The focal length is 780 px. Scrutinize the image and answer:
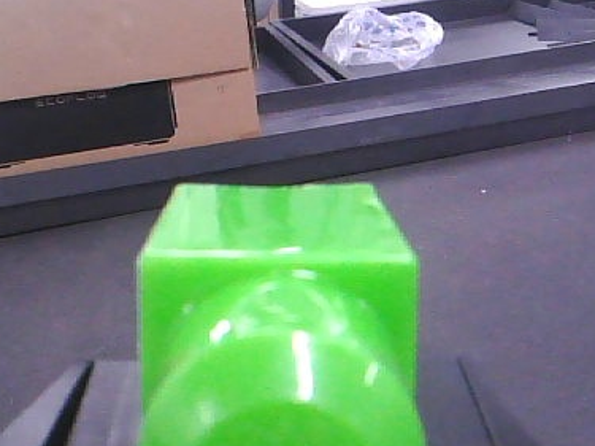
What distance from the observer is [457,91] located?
4.183 ft

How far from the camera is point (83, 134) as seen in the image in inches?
38.30

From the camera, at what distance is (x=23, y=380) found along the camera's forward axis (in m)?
0.722

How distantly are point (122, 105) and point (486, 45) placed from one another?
94.3 cm

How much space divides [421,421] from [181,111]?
0.933 meters

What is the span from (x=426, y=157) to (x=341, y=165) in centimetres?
12.1

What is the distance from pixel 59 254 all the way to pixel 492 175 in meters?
0.564

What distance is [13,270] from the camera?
900 millimetres

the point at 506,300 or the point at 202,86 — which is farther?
the point at 202,86

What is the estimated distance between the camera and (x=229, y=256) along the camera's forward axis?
0.094m

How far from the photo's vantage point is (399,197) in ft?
3.304

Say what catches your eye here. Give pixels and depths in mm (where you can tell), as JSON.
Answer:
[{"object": "crumpled plastic bag", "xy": [383, 35]}, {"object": "bright green block", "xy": [280, 319], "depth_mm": 86}]

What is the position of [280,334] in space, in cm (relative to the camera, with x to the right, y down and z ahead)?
(-0.2, 1.2, 8.4)

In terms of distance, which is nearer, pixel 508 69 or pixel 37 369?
pixel 37 369

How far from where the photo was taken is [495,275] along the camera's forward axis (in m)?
0.840

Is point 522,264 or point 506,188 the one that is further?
point 506,188

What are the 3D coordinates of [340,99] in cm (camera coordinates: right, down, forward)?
(6.9, -20.0, 126.0)

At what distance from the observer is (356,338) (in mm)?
87
